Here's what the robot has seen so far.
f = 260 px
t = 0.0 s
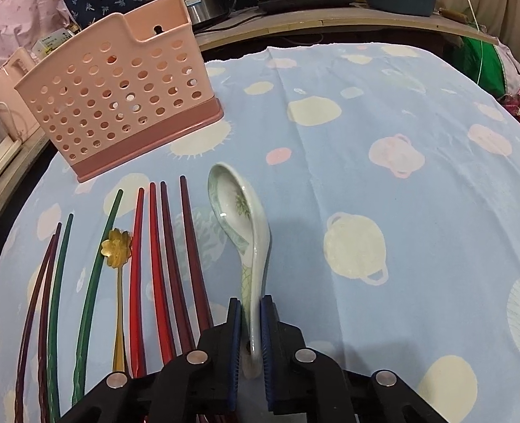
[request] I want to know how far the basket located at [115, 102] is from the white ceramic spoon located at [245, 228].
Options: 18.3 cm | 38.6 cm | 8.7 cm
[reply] 18.3 cm
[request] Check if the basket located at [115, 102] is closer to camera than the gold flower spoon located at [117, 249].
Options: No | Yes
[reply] No
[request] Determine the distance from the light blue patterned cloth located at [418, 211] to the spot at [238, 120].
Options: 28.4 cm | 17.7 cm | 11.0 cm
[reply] 17.7 cm
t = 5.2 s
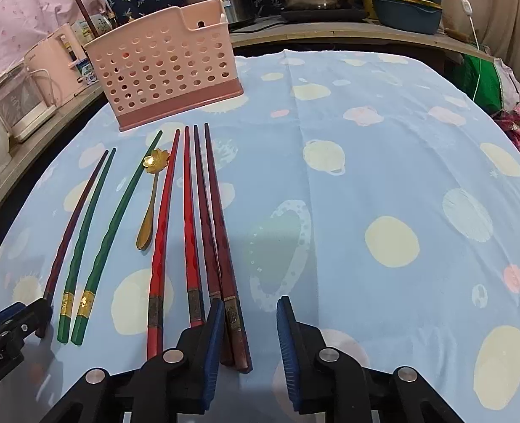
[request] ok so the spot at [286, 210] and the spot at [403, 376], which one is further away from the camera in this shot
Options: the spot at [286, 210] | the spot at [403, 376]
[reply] the spot at [286, 210]
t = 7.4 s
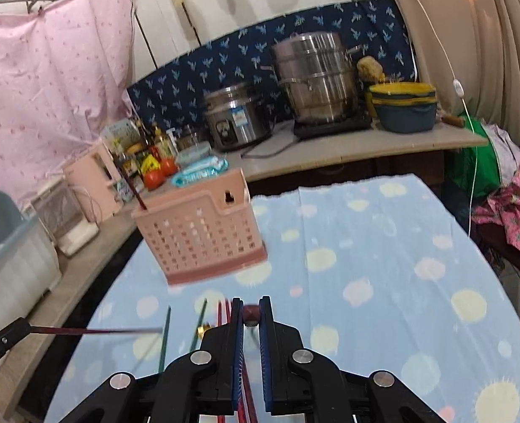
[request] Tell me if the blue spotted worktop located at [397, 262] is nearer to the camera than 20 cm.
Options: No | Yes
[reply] No
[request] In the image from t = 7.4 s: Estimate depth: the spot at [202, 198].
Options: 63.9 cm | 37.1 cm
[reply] 37.1 cm
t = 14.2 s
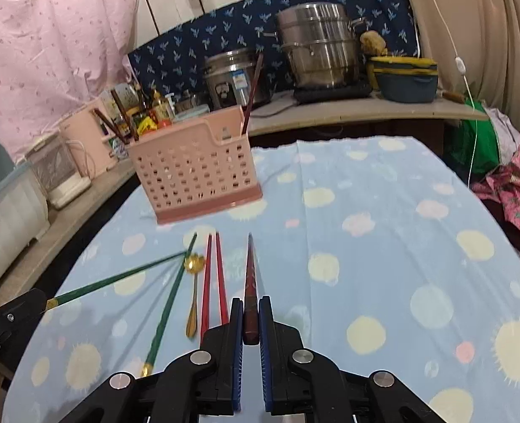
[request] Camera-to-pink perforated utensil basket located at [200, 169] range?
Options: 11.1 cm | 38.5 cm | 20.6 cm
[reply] 38.5 cm
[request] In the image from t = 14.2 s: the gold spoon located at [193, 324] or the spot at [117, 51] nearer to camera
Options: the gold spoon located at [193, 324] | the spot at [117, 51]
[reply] the gold spoon located at [193, 324]
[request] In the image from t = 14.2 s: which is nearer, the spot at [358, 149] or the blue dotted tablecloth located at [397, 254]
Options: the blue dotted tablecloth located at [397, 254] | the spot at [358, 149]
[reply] the blue dotted tablecloth located at [397, 254]
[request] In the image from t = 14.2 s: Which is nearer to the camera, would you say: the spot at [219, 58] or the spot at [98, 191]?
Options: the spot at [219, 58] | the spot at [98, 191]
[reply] the spot at [98, 191]
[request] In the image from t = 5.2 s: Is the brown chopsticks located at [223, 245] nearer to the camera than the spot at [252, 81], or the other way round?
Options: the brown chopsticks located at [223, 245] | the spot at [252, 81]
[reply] the brown chopsticks located at [223, 245]
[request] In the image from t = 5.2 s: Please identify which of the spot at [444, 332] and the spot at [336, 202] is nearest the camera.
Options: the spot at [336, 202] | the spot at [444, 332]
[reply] the spot at [444, 332]
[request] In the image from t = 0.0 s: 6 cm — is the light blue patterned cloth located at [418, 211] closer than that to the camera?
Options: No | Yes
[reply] No
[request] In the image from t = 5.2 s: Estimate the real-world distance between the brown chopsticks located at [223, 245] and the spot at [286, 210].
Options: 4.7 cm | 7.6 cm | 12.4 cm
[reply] 4.7 cm
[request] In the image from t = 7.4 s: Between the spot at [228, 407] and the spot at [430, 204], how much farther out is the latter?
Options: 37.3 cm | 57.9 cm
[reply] 37.3 cm
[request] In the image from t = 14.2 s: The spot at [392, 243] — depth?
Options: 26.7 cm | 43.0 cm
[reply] 26.7 cm
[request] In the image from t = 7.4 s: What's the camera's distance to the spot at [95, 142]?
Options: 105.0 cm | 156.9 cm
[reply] 105.0 cm
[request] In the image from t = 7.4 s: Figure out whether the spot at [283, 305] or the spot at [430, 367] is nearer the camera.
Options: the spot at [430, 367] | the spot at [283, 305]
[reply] the spot at [430, 367]
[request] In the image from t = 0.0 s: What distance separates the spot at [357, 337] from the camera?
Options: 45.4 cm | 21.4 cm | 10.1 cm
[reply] 10.1 cm
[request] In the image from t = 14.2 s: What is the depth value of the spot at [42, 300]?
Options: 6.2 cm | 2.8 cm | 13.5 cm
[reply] 13.5 cm
